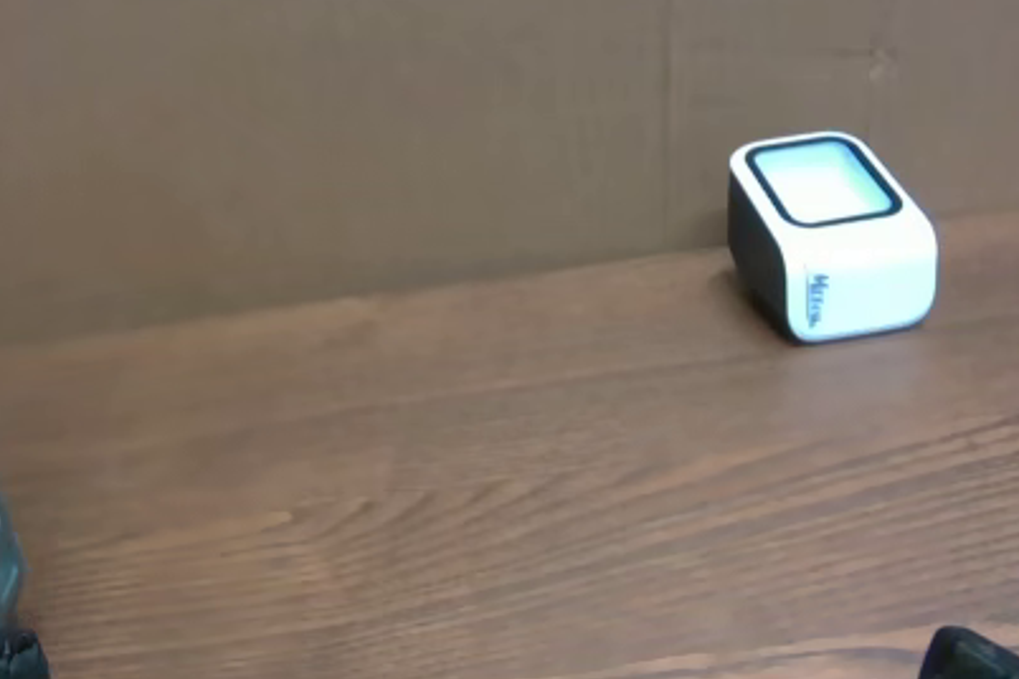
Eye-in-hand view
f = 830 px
how wide the white barcode scanner is? Close to 11.3 cm.
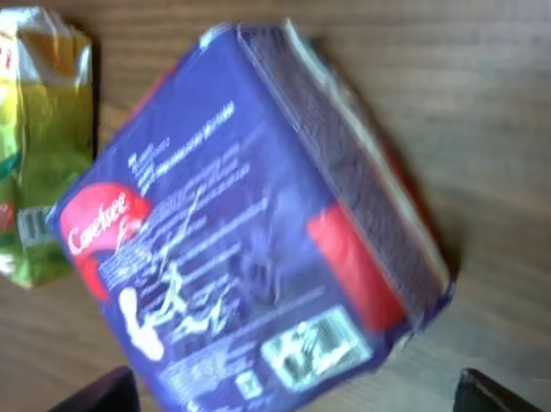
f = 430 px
how wide the purple packet is? Close to 12.0 cm.
